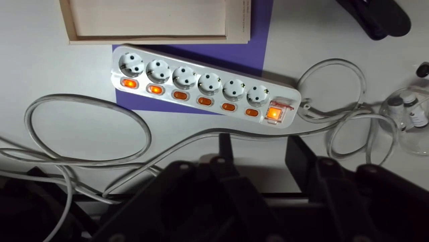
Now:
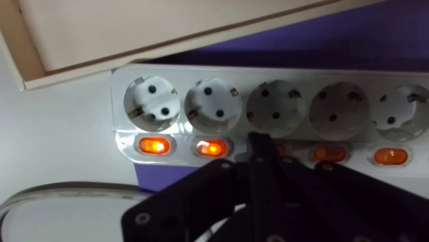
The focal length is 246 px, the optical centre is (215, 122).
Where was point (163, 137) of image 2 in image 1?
[133, 80]
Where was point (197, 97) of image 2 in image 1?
[152, 66]
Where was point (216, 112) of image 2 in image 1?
[160, 74]
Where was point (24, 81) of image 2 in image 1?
[69, 40]
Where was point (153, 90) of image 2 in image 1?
[132, 58]
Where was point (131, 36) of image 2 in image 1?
[125, 28]
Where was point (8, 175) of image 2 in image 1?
[44, 84]
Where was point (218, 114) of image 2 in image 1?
[161, 75]
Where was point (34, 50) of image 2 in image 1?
[73, 23]
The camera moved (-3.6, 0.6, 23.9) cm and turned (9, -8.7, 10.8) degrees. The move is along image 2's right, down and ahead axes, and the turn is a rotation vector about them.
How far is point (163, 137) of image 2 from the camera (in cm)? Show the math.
Same point in image 1: (133, 80)
Lens distortion: small
With the camera's turn undone = (133, 80) rotated by (-9, 8.7, -10.8) degrees = (171, 132)
Disparity in x = 171 - 163 = 8 px, too small to triangulate
Estimated depth: about 17.7 cm
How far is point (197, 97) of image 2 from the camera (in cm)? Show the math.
Same point in image 1: (152, 66)
Lens distortion: small
With the camera's turn undone = (152, 66) rotated by (-9, 8.7, -10.8) degrees = (186, 115)
Disparity in y = 115 - 97 = 18 px
Pixels from centre = 115 - 122 = -7 px
Depth = (focal length * move down - pixels from centre * move ahead) / disparity = (246 * 0.6 - (-7) * 23.9) / 18 = (147.6 - (-167.3)) / 18 = 314.9 / 18 = 17.5 cm
